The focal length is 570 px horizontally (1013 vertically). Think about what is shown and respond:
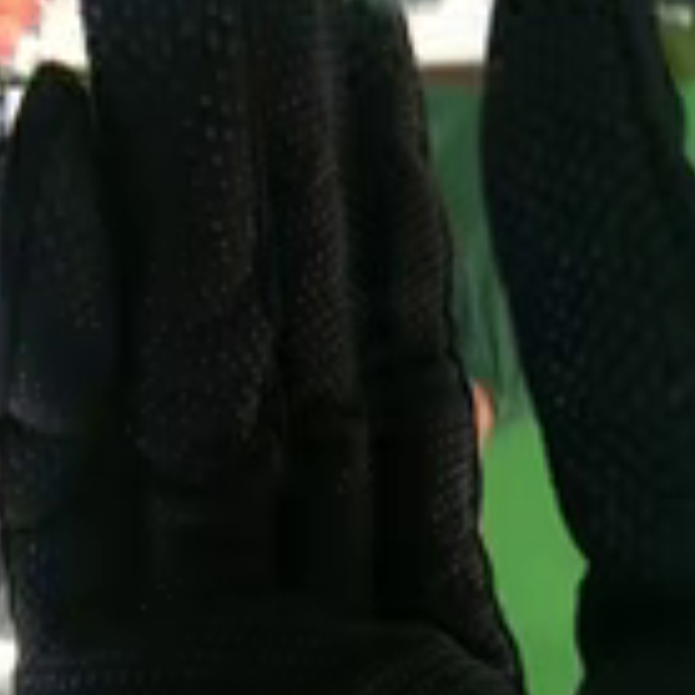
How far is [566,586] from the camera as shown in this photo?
1326 mm

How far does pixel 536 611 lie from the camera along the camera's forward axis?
133.2cm

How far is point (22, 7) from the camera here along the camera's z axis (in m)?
0.184

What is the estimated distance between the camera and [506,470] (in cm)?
128.7
